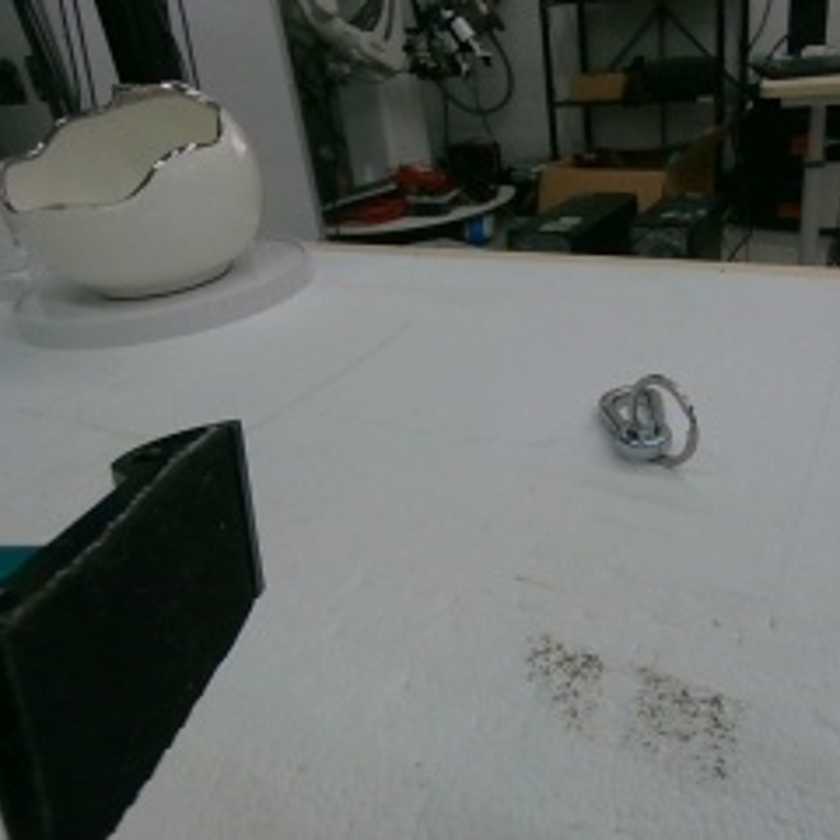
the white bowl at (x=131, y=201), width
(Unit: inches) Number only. 4.9
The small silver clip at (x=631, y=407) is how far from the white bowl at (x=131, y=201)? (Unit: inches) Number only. 10.8
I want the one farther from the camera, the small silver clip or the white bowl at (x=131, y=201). white bowl
